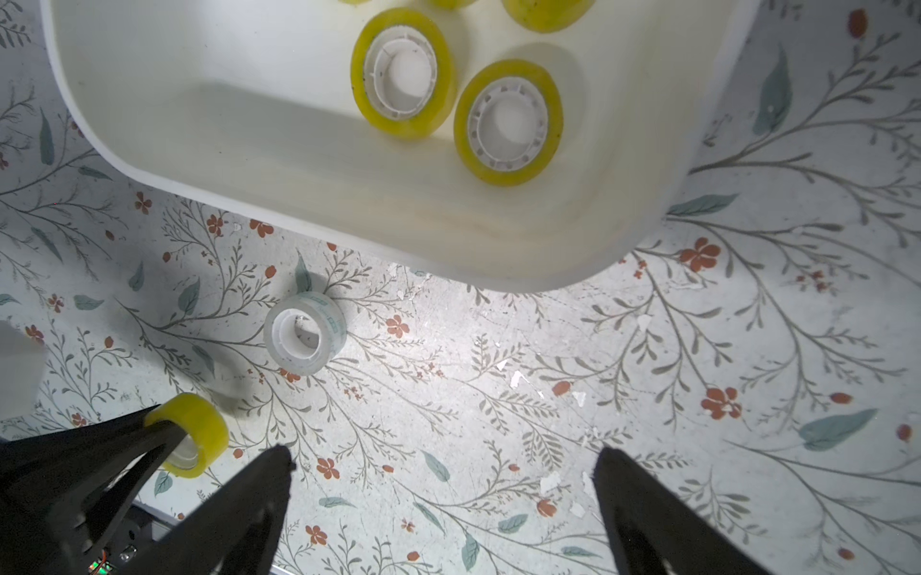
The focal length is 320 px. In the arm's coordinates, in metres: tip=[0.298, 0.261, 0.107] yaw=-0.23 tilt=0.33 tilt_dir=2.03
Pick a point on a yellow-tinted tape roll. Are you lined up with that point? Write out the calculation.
Yellow-tinted tape roll: pixel (187, 410)
Going straight down, the gripper lands at: (486, 338)
Error right in the image ~ -0.185 m
Error up in the image ~ -0.051 m
Image right, in the arm's axes = (cos(yaw), sin(yaw)) = (cos(-0.23), sin(-0.23)) = (0.974, -0.228)
Image up, in the arm's axes = (-sin(yaw), cos(yaw)) = (0.228, 0.974)
Move = error right * image right + error up * image up = -0.185 * (0.974, -0.228) + (-0.051) * (0.228, 0.974) = (-0.192, -0.007) m
New position = tip + move = (0.298, 0.261) + (-0.192, -0.007) = (0.106, 0.254) m
Distance to move = sqrt((-0.192)**2 + (-0.007)**2) = 0.192 m
Lined up (within 0.02 m)? 0.192 >= 0.02, so no
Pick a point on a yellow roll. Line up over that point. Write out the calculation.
Yellow roll: pixel (503, 160)
Going straight down, the gripper lands at: (486, 338)
Error right in the image ~ 0.008 m
Error up in the image ~ 0.090 m
Image right, in the arm's axes = (cos(yaw), sin(yaw)) = (cos(-0.23), sin(-0.23)) = (0.974, -0.228)
Image up, in the arm's axes = (-sin(yaw), cos(yaw)) = (0.228, 0.974)
Move = error right * image right + error up * image up = 0.008 * (0.974, -0.228) + 0.090 * (0.228, 0.974) = (0.028, 0.086) m
New position = tip + move = (0.298, 0.261) + (0.028, 0.086) = (0.326, 0.347) m
Distance to move = sqrt(0.028**2 + 0.086**2) = 0.090 m
Lined up to begin with (within 0.02 m)? 0.090 >= 0.02, so no
